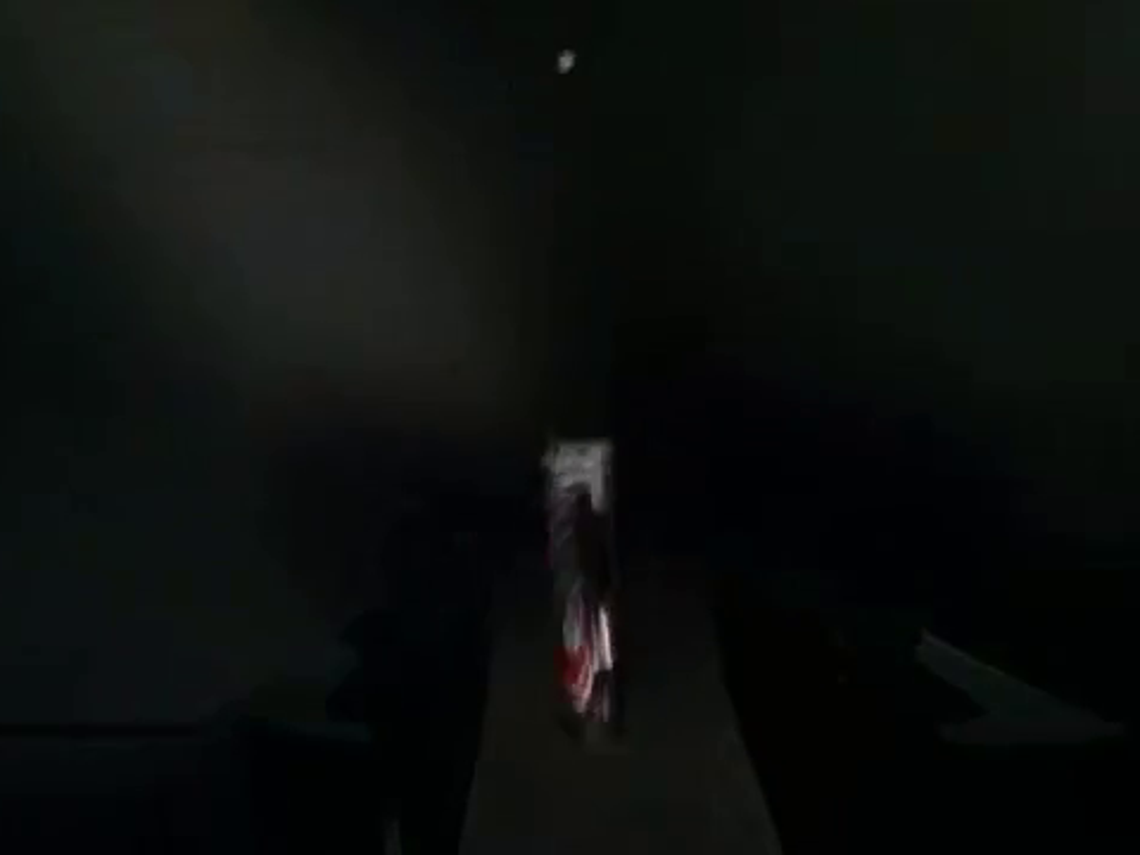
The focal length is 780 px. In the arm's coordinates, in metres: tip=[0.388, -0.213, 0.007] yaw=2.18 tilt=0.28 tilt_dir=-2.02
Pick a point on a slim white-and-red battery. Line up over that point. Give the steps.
Slim white-and-red battery: at (578, 583)
Going straight down, the gripper lands at: (599, 552)
Error right in the image: about -0.003 m
Error up in the image: about -0.005 m
Image right, in the arm's axes = (cos(yaw), sin(yaw)) = (cos(2.18), sin(2.18)) = (-0.572, 0.820)
Image up, in the arm's axes = (-sin(yaw), cos(yaw)) = (-0.820, -0.572)
Move = error right * image right + error up * image up = -0.003 * (-0.572, 0.820) + (-0.005) * (-0.820, -0.572) = (0.006, 0.000) m
Goal = tip + move = (0.388, -0.213) + (0.006, 0.000) = (0.394, -0.213) m
Distance to move = sqrt(0.006^2 + 0.000^2) = 0.006 m
Lined up before moving (within 0.02 m)? 0.006 < 0.02, so yes
